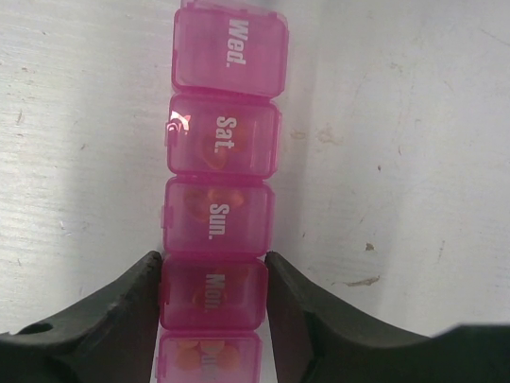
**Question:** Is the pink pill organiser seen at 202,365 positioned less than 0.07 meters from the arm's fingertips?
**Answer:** yes

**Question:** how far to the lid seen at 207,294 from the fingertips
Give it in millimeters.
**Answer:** approx. 19 millimeters

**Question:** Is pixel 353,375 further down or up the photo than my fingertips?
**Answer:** down

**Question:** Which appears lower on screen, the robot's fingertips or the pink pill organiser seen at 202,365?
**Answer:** the pink pill organiser seen at 202,365

